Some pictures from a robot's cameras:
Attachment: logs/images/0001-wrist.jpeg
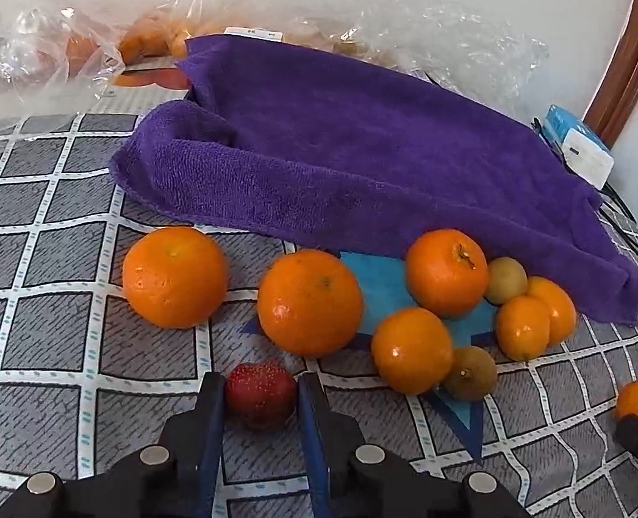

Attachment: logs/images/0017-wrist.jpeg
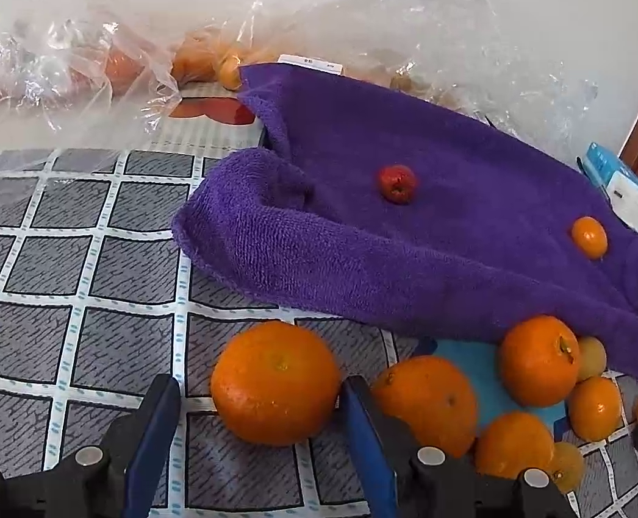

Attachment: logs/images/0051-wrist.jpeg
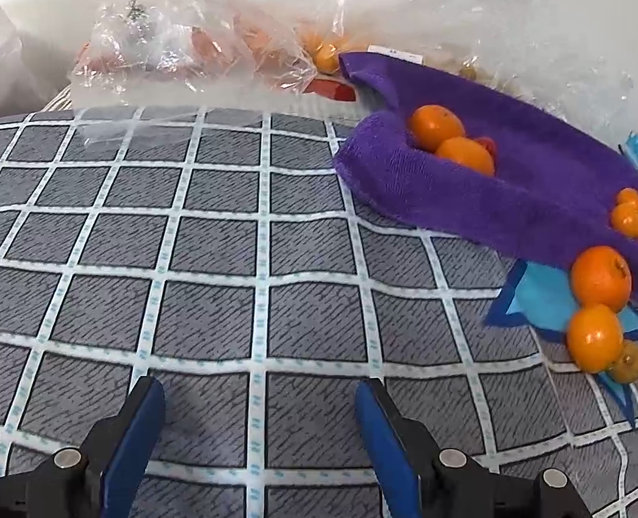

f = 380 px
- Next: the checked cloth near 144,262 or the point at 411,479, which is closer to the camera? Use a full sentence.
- Between the checked cloth near 144,262 and the point at 411,479, the one closer to the camera is the point at 411,479.
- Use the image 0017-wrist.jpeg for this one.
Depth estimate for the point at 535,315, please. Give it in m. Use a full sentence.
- The estimated depth of the point at 535,315 from the camera is 0.150 m.
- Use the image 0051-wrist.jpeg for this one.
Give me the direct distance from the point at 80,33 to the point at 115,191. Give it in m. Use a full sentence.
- The distance from the point at 80,33 to the point at 115,191 is 0.382 m.
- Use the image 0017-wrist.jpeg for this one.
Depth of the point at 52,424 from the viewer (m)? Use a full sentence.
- The estimated depth of the point at 52,424 from the camera is 0.088 m.
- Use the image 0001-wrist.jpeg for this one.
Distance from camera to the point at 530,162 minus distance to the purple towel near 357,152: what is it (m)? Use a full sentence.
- Along the optical axis, the point at 530,162 lies beyond the purple towel near 357,152 by 0.080 m.
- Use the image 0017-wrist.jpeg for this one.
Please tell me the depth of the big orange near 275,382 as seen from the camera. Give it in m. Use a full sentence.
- The camera is separated from the big orange near 275,382 by 0.098 m.
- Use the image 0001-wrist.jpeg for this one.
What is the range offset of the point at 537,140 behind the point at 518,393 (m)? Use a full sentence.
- The point at 537,140 is more remote from the camera than the point at 518,393 by 0.175 m.
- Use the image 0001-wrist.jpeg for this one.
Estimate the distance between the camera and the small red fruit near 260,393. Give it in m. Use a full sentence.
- In camera coordinates, the small red fruit near 260,393 has a depth of 0.109 m.
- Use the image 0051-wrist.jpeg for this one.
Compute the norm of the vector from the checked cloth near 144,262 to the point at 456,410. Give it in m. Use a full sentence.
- In the real scene, the checked cloth near 144,262 and the point at 456,410 are separated by 0.137 m, point to point.
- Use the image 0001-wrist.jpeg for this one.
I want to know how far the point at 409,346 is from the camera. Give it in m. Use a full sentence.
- The point at 409,346 appears at a camera distance of 0.131 m.
